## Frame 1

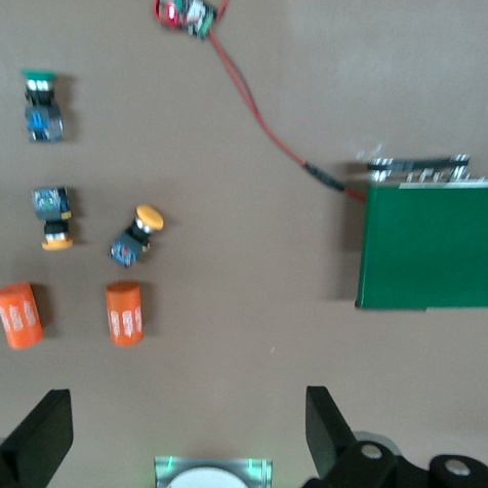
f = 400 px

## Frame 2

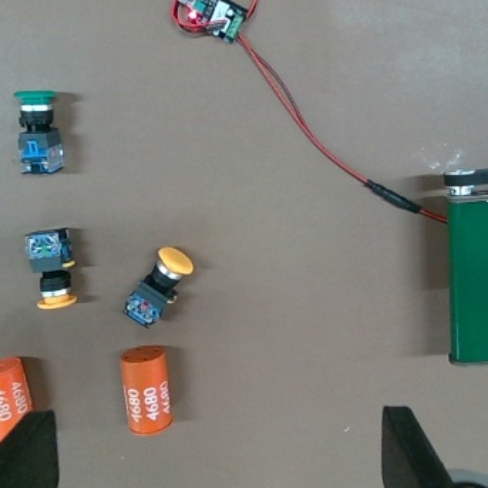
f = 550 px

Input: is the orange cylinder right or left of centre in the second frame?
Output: left
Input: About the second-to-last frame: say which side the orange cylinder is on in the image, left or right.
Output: left
